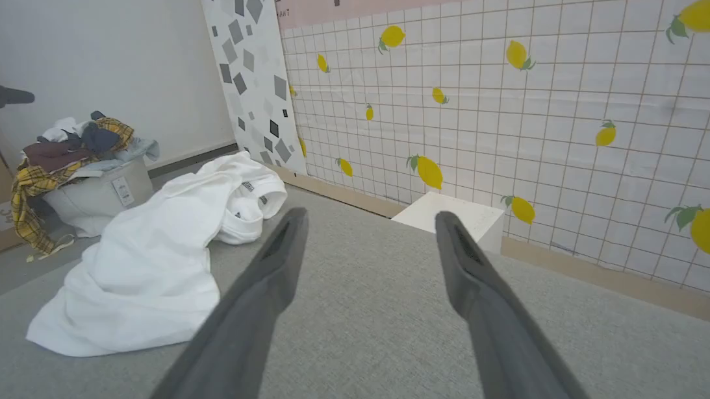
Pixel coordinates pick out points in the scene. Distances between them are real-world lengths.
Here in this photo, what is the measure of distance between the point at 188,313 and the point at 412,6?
31.11 inches

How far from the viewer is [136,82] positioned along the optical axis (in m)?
1.609

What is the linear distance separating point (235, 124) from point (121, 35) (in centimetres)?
68.8

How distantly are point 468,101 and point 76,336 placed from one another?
0.786 metres

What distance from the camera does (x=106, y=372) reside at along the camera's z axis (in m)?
0.234

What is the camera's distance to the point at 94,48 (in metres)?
1.444

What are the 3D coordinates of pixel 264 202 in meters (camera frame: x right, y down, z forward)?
(-0.121, 0.004, 0.428)

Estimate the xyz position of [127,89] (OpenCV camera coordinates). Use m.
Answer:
(-1.159, -0.563, 1.592)

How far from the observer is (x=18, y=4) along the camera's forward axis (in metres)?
1.207

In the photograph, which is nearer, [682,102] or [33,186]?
[682,102]

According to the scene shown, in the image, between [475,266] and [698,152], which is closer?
[475,266]

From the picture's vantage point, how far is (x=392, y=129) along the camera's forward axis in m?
0.944

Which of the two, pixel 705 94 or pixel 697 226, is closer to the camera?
pixel 705 94

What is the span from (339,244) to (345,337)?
130mm

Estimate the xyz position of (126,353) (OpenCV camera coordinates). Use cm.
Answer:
(-17.8, 12.0, 24.8)

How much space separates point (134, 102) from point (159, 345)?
1817 mm

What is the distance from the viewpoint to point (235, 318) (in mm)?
68

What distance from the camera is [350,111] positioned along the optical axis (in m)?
1.030

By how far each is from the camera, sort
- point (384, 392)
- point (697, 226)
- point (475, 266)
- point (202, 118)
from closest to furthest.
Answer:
point (475, 266), point (384, 392), point (697, 226), point (202, 118)

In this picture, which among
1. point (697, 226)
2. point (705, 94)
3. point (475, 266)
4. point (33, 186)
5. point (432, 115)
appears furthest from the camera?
point (33, 186)

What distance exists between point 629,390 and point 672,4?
1.997ft

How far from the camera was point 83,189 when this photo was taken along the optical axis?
3.847 feet

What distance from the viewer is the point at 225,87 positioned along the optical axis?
148.8 centimetres
